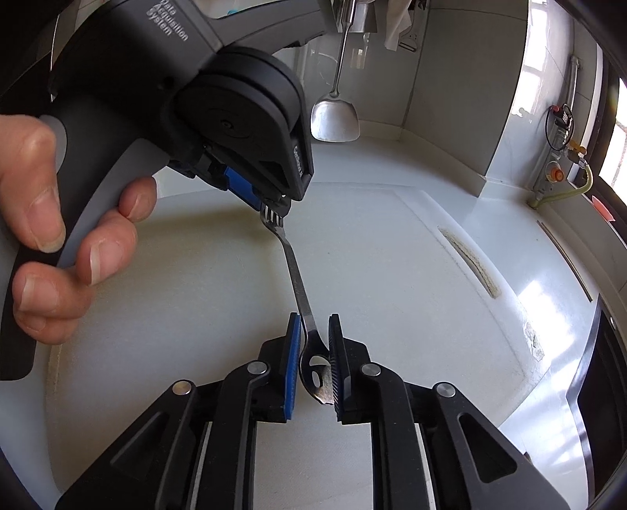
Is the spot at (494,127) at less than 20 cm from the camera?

No

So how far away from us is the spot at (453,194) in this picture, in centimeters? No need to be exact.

About 34 cm

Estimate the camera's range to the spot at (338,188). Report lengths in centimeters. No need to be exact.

About 25 cm

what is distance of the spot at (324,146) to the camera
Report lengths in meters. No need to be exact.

About 0.39 m

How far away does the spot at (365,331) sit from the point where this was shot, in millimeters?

About 138 mm

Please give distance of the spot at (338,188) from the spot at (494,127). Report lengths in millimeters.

About 340 mm

